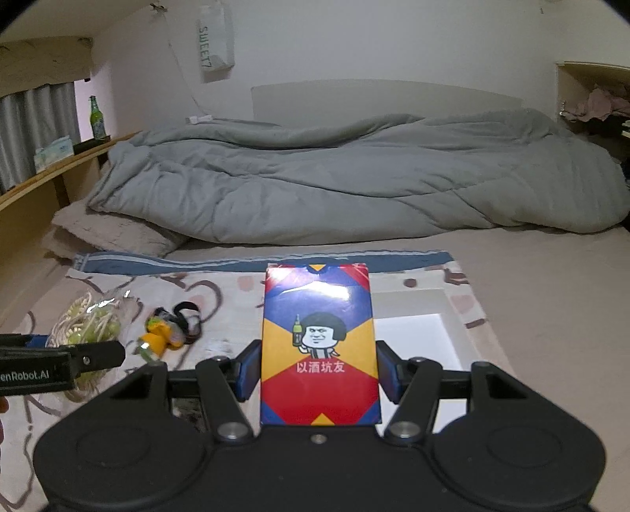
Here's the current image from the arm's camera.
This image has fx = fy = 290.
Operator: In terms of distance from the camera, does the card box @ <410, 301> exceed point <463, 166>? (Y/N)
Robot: N.
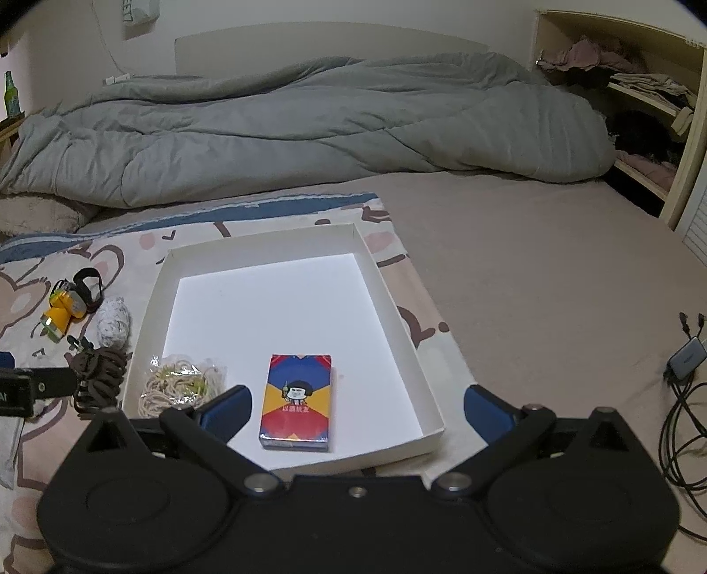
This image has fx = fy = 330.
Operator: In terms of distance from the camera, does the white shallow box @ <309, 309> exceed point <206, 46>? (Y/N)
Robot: N.
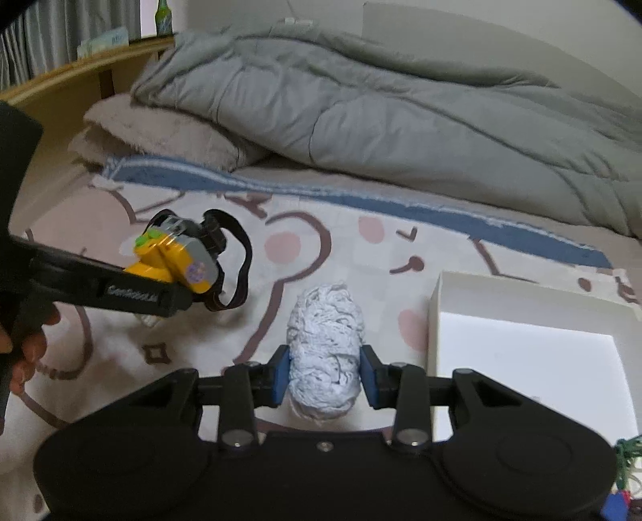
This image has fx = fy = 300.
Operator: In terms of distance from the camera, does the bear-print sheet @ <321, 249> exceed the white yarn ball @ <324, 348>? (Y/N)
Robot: Y.
